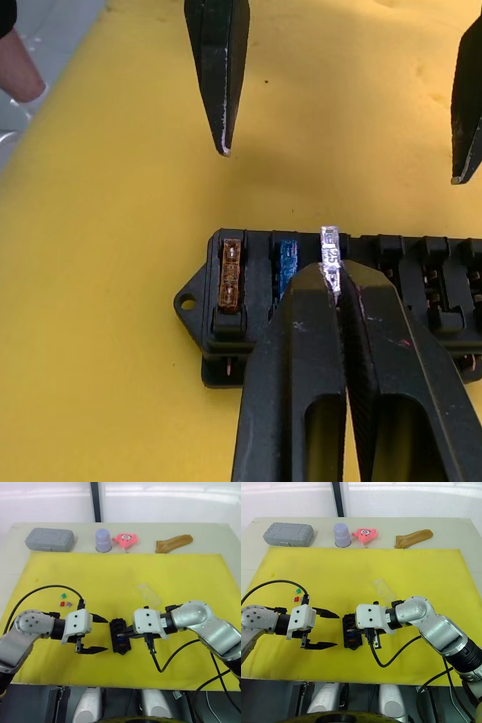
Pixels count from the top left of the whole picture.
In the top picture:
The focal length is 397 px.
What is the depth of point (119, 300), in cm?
12.7
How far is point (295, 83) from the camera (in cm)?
18.5
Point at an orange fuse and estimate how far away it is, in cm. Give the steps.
Position in the image: (230, 283)
Opposite edges: (228, 311), (233, 239)
Size in the image = √((233 − 228)² + (311 − 239)²) = 72 px
Real size ≈ 2.2 cm
Depth = focal length × real size ÷ size in the image = 397 × 2.2 ÷ 72 = 12.1 cm
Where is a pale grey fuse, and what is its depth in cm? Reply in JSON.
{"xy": [327, 249], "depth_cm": 10.5}
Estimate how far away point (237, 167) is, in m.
0.158
